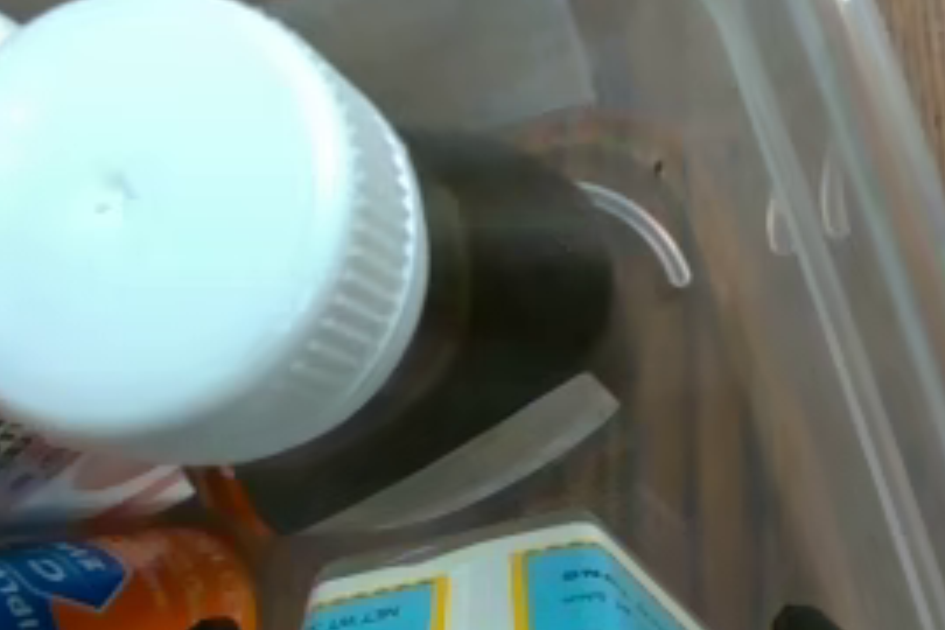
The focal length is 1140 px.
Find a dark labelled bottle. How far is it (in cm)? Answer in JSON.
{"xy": [253, 285], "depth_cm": 6.7}
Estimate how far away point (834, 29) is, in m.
0.178
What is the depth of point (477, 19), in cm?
18.9
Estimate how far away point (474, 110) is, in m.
0.186
